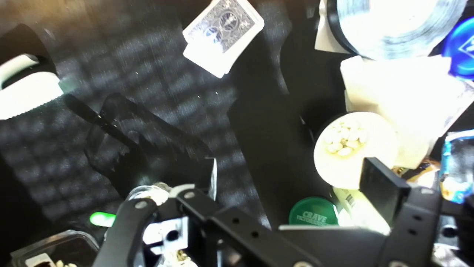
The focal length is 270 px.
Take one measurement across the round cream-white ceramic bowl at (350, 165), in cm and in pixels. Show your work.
True span ≈ 11.3 cm
Edges: (318, 173), (389, 125)
Apparent span = √((389 − 318)² + (173 − 125)²) = 86 px
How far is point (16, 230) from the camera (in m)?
0.502
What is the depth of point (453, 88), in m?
0.405
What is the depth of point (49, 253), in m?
0.506
